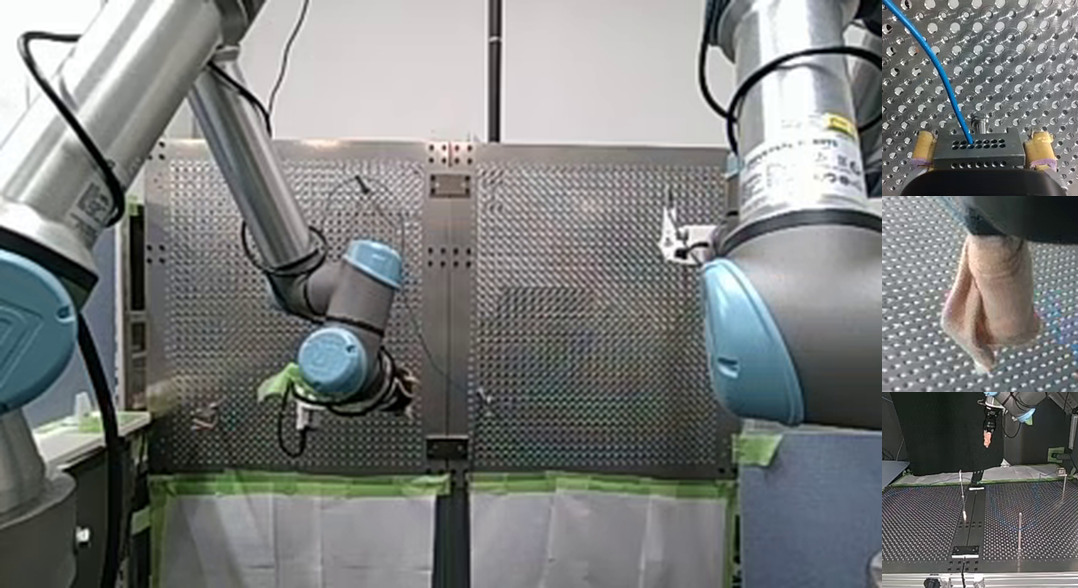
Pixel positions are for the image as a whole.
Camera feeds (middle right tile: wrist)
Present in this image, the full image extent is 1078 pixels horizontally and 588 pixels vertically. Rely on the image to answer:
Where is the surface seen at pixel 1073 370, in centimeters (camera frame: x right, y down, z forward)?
(11.6, 9.6, 64.0)

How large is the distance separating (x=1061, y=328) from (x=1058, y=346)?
0.038 m

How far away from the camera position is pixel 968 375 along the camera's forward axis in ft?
1.963

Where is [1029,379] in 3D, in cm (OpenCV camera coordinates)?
(5.8, 10.1, 61.4)

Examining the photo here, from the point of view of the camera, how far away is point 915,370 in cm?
59.1

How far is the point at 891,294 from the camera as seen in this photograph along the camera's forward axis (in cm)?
67.8

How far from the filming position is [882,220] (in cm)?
79.9

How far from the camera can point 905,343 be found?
0.618m

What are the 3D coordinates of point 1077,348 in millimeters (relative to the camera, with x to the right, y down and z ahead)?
(127, 72, 672)

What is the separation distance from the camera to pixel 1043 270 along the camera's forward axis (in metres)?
0.795

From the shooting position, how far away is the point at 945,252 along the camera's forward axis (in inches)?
30.40

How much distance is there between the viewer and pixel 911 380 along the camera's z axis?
1.897 ft

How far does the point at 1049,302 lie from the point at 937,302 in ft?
0.528

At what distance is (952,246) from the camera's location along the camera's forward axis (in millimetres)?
791
